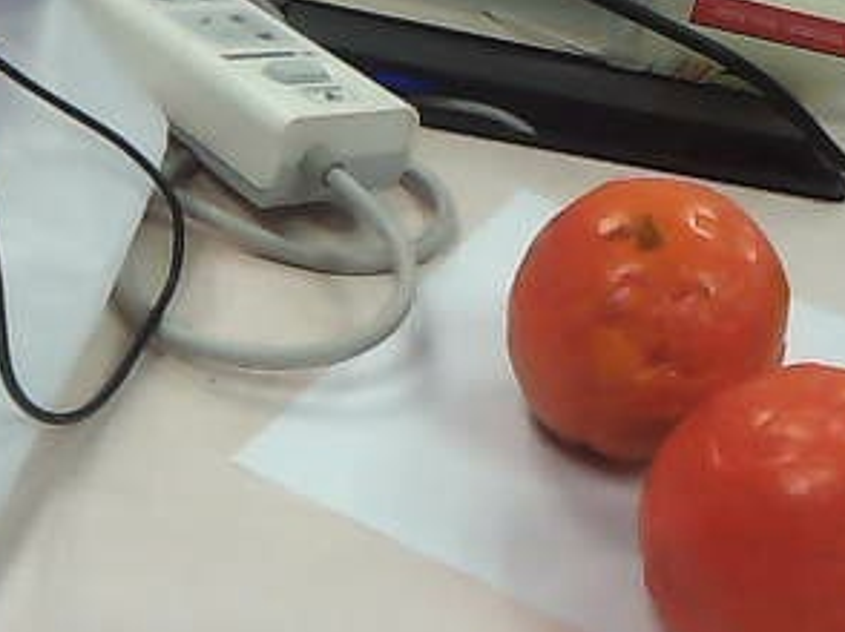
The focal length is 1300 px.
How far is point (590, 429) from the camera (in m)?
0.350
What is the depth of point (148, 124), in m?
0.387
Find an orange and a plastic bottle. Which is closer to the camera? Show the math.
Orange: pixel (648, 294), depth ≈ 33.1 cm
Plastic bottle: pixel (834, 30), depth ≈ 59.7 cm
Comparison: 33.1 < 59.7
Closer to the camera: orange
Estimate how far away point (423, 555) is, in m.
0.322
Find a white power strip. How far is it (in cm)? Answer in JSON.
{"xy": [265, 101], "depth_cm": 41.2}
